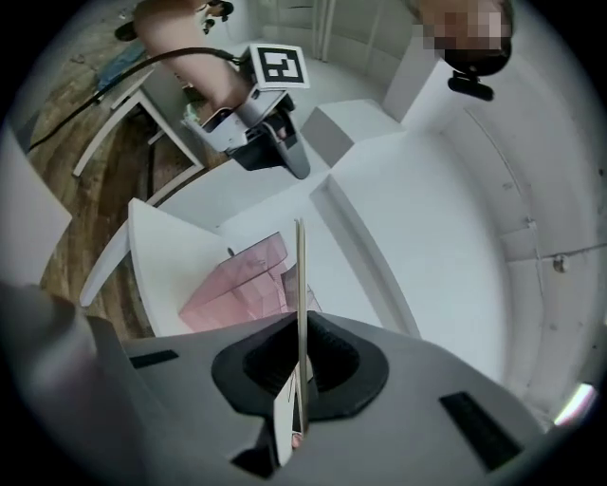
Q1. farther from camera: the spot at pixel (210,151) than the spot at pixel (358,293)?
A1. yes

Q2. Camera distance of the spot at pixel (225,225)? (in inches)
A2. 30.2 inches

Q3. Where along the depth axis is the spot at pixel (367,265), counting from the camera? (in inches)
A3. 35.5 inches

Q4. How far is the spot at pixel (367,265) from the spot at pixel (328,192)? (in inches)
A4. 22.6 inches

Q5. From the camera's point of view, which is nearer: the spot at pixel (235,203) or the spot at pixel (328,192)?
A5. the spot at pixel (235,203)

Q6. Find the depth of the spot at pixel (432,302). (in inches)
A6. 28.3 inches

